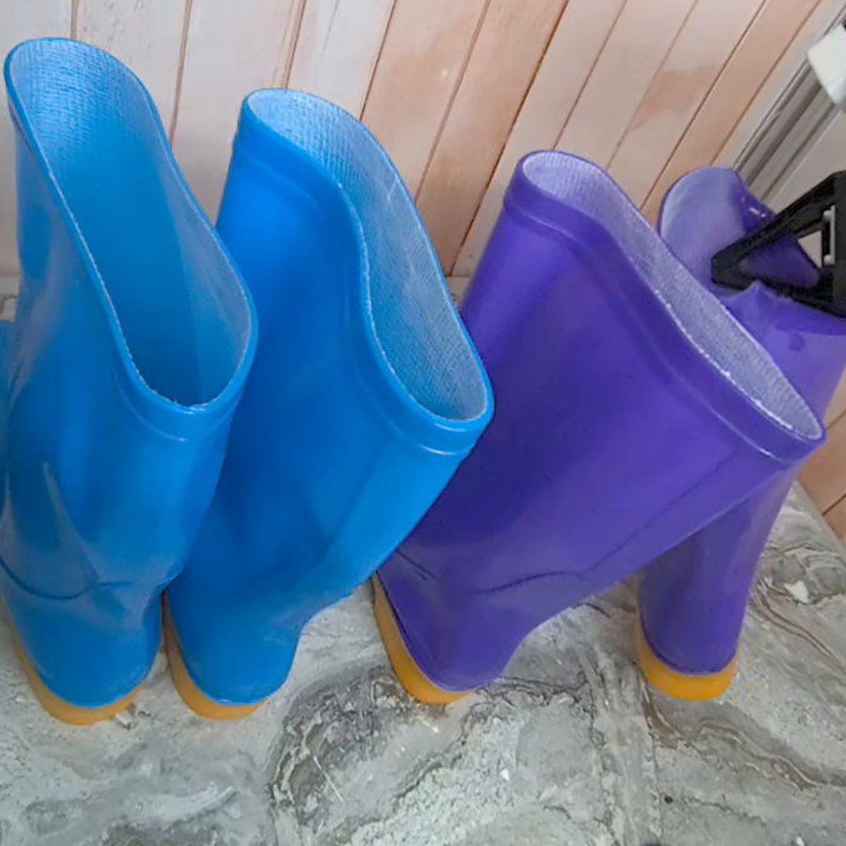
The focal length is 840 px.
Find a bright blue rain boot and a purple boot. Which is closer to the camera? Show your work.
Bright blue rain boot: at (87, 401), depth ~ 26.6 cm
Purple boot: at (653, 421), depth ~ 33.1 cm
Compare the depths: 26.6 < 33.1
Answer: bright blue rain boot
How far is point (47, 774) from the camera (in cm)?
40.5
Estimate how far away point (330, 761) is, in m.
0.453
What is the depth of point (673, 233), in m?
0.476
